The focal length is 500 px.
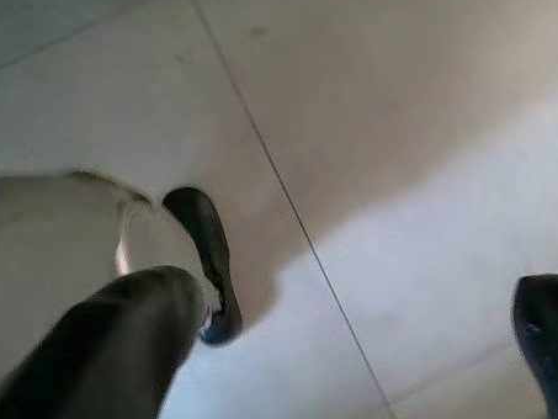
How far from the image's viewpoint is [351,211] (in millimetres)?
607

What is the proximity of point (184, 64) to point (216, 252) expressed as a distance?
22.0 centimetres

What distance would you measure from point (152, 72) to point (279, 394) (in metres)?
0.42

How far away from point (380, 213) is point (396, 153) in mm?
76

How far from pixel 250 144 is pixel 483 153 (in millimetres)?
284

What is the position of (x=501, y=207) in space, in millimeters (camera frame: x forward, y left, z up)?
(606, -278, 2)

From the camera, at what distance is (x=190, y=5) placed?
58.9 cm

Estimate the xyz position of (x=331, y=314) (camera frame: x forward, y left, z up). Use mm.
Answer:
(614, -66, -132)

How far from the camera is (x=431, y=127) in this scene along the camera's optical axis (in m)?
0.60

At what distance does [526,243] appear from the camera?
23.92 inches

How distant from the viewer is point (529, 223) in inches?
23.87

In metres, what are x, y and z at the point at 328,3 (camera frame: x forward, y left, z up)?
(0.582, -0.057, 0.237)

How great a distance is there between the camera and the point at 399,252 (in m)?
0.61

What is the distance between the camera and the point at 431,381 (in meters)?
0.61

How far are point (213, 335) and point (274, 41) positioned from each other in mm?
355

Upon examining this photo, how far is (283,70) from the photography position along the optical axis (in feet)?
1.94

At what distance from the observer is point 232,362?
2.032 feet

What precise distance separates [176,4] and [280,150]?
0.20 m
